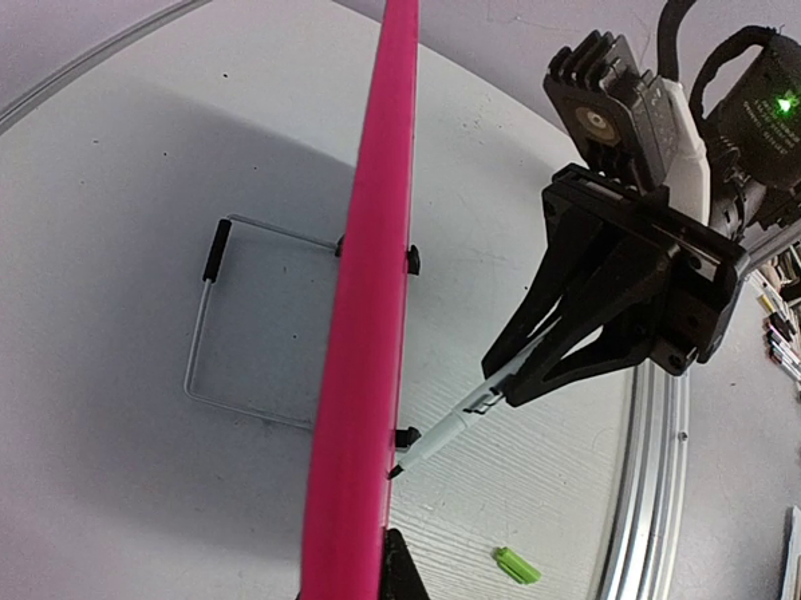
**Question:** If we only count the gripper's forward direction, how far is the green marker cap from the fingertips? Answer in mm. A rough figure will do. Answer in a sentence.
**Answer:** The approach-axis offset between the TCP and the green marker cap is 123 mm.

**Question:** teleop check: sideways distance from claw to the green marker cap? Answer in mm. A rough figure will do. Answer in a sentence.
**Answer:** I need to move sideways to line up with the green marker cap, and the move is 124 mm to the right.

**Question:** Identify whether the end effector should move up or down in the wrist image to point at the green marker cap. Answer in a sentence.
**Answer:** To point straight at the green marker cap, the robot's hand shifts in its camera picture down.

